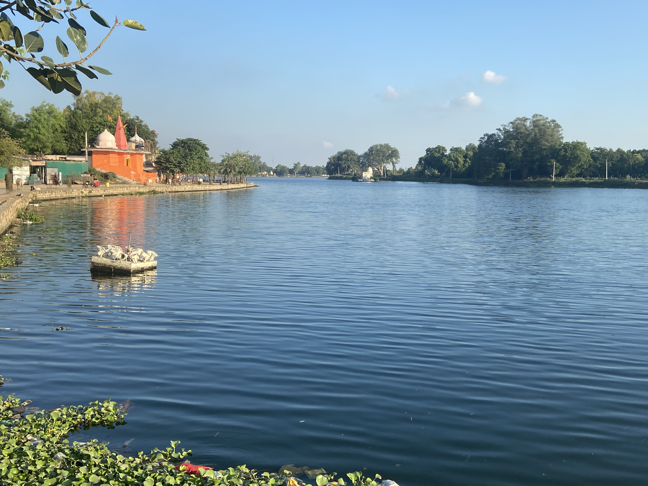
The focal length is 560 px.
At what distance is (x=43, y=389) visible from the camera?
8758 millimetres

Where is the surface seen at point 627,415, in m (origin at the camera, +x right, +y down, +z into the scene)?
(4.52, 2.57, 8.31)

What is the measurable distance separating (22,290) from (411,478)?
14.3 m

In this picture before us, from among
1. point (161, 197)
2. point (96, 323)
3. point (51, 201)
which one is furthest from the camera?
point (161, 197)

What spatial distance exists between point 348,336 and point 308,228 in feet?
89.9

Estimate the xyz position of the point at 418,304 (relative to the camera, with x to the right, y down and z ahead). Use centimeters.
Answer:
(264, 172, 1560)

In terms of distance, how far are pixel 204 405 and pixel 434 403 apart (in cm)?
353

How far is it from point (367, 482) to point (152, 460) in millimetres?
2310

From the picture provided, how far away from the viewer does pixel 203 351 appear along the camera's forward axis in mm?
11047

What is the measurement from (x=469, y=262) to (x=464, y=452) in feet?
57.7

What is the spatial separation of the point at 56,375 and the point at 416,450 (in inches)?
243

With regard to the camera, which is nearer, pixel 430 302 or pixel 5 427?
pixel 5 427

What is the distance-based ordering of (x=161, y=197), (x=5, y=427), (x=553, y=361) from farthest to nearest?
(x=161, y=197)
(x=553, y=361)
(x=5, y=427)

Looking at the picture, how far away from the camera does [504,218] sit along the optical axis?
50.8 meters

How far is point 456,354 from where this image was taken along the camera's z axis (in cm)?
1107

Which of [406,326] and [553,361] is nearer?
[553,361]

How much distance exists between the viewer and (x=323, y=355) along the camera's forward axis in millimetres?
10953

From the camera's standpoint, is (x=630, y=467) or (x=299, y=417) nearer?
(x=630, y=467)

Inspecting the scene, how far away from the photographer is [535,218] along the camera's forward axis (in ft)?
165

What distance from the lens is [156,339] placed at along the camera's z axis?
11.9m

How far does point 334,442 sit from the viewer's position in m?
7.32

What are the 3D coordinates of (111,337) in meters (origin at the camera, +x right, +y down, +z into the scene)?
(-4.52, 2.02, 11.91)

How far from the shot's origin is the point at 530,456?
7074 mm
